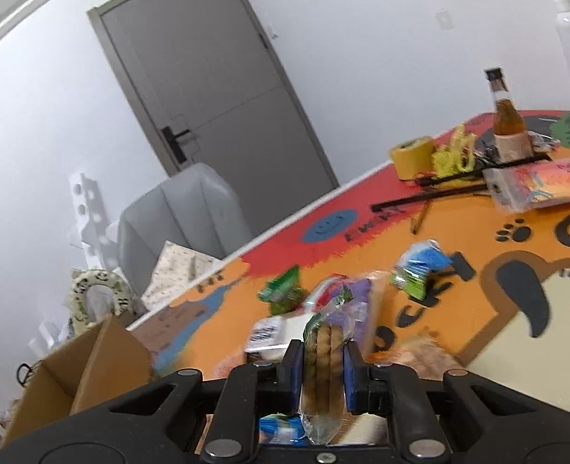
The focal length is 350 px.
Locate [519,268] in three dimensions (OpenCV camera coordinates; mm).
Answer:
(204, 28, 254)

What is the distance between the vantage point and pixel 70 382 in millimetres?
375

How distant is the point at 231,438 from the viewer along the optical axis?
0.189 ft

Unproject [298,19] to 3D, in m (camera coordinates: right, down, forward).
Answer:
(0.034, -0.999, 1.412)

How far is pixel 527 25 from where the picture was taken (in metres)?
0.505

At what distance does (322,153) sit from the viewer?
2.120 meters

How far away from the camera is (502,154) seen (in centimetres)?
41.4

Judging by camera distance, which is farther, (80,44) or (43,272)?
(43,272)

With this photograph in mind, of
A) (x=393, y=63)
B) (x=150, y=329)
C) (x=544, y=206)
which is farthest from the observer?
(x=393, y=63)

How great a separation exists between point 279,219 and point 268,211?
8.6 cm

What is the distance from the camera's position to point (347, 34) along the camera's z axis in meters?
1.167

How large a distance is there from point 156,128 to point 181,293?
151.1 centimetres

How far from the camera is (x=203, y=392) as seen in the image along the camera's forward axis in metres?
0.088

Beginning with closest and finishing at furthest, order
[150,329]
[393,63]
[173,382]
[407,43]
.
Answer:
[173,382] → [150,329] → [407,43] → [393,63]

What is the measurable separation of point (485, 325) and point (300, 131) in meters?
1.965

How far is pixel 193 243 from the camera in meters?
1.161

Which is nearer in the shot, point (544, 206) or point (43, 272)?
point (544, 206)

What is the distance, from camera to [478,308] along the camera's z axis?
24.5 centimetres

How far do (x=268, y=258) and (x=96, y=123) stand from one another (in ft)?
5.643

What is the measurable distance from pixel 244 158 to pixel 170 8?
1067 millimetres

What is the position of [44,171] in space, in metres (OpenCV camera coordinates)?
(-1.422, -0.383, 1.669)

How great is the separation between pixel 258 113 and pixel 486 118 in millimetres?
1507

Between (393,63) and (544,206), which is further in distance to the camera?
(393,63)
